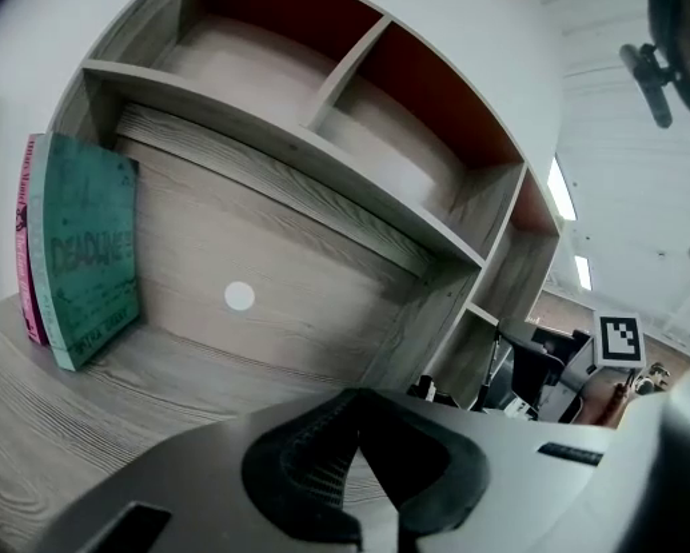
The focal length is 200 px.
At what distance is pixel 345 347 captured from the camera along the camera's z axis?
395 millimetres

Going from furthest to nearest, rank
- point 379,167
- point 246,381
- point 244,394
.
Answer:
point 379,167
point 246,381
point 244,394

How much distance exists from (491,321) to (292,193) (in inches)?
16.18

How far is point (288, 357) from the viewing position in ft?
1.194

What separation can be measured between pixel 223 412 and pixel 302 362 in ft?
0.592

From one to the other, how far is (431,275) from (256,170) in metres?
0.347

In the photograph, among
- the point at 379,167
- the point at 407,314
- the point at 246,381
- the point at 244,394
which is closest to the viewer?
the point at 244,394

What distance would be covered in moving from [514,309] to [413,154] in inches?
16.86

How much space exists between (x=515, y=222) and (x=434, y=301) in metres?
0.366

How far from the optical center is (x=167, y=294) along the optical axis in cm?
27.6

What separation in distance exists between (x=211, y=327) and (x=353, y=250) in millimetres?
282

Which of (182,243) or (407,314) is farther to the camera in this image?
(407,314)

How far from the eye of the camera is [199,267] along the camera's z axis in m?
0.285

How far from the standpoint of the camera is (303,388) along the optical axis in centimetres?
33.5

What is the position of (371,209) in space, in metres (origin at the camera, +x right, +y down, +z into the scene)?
(0.040, -0.104, 0.301)

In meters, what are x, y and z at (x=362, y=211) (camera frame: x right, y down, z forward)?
(0.027, -0.105, 0.318)

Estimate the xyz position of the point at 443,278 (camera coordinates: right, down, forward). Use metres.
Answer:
(0.178, 0.002, 0.339)

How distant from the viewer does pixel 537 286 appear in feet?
1.201

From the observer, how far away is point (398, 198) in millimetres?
211

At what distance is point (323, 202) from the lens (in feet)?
0.989

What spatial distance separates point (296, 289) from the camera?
1.113ft

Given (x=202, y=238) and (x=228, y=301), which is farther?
(x=228, y=301)

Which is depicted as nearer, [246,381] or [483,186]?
[246,381]
